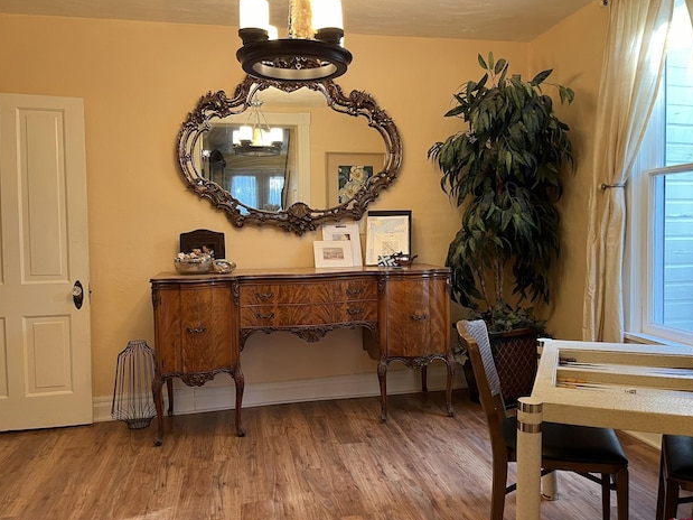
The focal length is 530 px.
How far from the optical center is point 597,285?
312cm

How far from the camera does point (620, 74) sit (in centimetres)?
297

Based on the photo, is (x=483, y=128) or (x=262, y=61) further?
(x=483, y=128)

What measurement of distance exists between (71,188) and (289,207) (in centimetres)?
140

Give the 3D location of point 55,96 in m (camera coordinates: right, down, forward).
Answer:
(-1.85, -1.03, 3.37)

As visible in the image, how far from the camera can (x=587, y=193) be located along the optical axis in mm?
3494

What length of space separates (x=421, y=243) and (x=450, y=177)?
21.2 inches

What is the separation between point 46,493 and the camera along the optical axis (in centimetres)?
258

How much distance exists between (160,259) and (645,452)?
3200 millimetres

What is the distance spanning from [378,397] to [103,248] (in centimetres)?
221

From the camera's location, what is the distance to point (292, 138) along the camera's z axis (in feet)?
12.3

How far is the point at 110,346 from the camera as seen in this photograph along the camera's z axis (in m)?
3.61

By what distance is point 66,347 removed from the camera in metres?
3.42

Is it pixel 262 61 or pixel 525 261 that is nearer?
pixel 262 61

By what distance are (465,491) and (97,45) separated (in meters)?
3.48

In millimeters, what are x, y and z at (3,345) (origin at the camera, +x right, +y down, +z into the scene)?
(-2141, 535, 3333)

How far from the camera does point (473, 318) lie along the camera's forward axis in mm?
3712

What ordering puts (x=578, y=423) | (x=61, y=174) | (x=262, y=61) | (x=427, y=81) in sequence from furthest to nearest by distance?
1. (x=427, y=81)
2. (x=61, y=174)
3. (x=262, y=61)
4. (x=578, y=423)

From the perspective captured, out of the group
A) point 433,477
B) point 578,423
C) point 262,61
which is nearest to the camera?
point 578,423

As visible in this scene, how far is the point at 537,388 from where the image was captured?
62.5 inches

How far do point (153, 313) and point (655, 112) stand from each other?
3.15 metres

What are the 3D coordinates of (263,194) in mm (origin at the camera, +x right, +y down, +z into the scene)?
(-583, -461, 3733)
